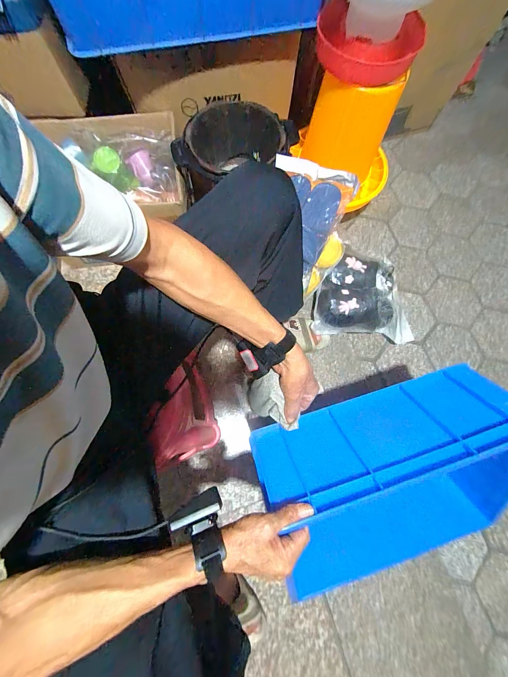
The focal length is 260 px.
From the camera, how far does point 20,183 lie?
0.166 meters

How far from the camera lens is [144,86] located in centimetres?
69.0

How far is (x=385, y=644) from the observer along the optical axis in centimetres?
58.9

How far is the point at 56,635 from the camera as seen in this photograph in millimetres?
240

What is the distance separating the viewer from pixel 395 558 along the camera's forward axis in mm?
547

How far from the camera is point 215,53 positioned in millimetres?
613

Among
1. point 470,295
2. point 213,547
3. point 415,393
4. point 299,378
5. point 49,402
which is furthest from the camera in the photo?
point 470,295

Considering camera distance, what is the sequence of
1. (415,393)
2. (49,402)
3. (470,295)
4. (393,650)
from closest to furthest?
1. (49,402)
2. (415,393)
3. (393,650)
4. (470,295)

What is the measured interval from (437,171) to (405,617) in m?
1.373

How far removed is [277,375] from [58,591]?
0.356 meters

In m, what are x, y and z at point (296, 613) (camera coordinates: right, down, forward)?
(0.104, 0.669, 0.638)

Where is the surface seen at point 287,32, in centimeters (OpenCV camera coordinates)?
(7.7, -70.0, 59.9)

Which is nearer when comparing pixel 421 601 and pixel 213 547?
pixel 213 547

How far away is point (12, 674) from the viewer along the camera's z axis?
221mm

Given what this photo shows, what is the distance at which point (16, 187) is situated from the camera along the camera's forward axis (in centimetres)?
16.5

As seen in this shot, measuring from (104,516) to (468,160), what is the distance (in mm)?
1671

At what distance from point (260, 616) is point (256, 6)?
1.489m

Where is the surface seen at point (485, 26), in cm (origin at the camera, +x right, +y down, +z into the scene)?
(72.6, -97.9, 82.2)

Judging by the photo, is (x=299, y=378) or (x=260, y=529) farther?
(x=299, y=378)

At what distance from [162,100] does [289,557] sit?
3.468 feet

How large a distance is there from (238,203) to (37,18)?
70.7 centimetres

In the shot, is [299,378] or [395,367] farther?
[395,367]

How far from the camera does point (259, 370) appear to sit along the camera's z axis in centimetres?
42.9
